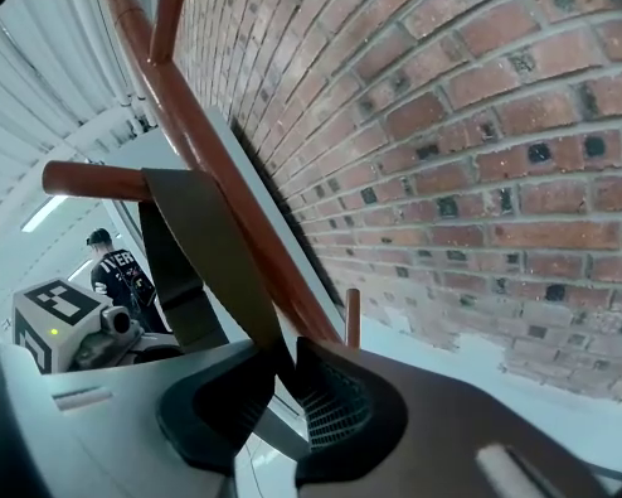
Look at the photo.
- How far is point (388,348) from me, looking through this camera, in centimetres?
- 86.7 centimetres
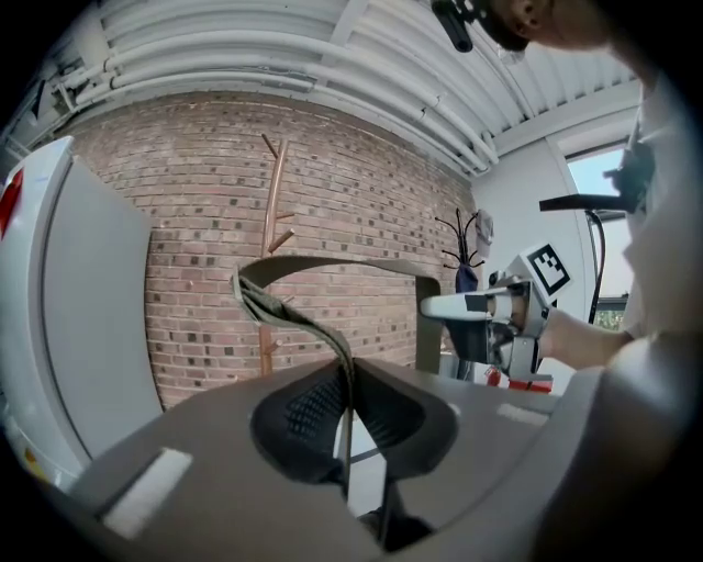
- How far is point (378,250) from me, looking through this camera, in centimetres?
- 97.7 centimetres
